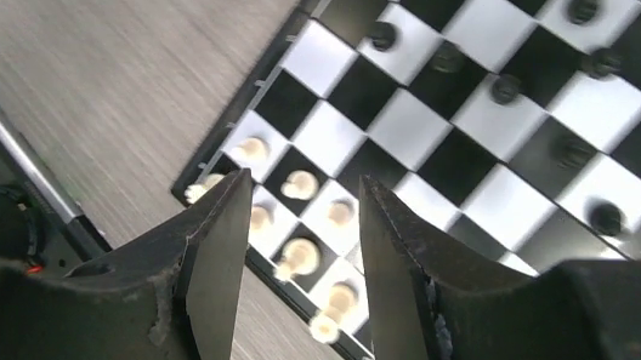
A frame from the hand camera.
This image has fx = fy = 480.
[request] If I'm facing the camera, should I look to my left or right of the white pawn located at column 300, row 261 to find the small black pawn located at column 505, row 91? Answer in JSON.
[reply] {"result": "left"}
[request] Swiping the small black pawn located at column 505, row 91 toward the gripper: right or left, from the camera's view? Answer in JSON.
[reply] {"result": "left"}
